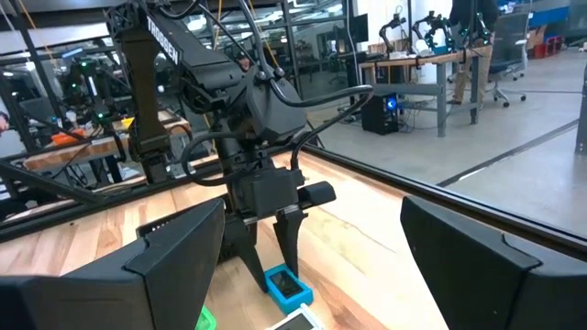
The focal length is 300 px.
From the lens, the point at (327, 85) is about 473.3 centimetres away.
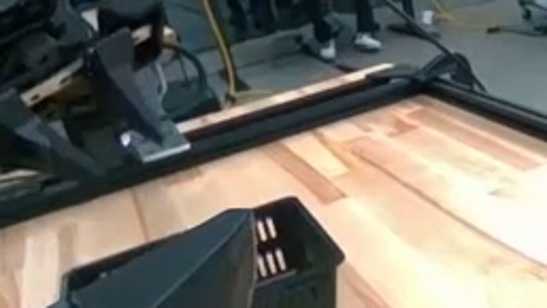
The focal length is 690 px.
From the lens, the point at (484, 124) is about 69.3 centimetres away.
